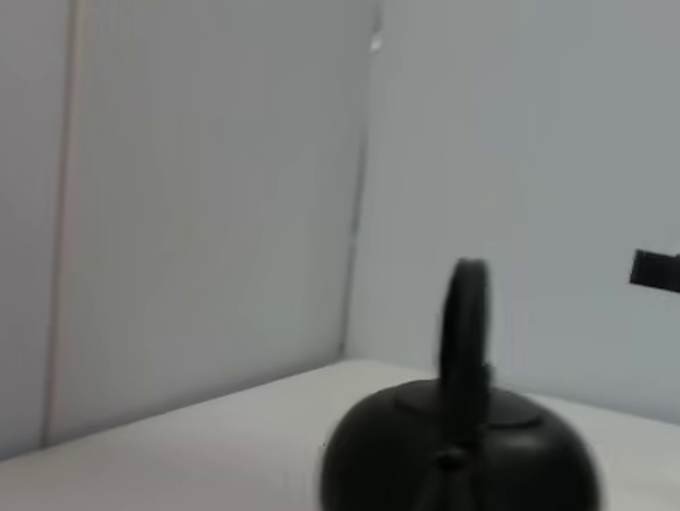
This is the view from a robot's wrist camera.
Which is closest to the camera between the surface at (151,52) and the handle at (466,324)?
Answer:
the handle at (466,324)
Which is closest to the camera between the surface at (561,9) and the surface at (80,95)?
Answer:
the surface at (80,95)
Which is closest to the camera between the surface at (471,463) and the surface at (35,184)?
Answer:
the surface at (471,463)
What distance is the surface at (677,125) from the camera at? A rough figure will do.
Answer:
roughly 84 cm
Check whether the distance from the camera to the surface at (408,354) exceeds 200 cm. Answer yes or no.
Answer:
no
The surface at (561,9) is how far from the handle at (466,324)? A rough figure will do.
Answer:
roughly 52 cm
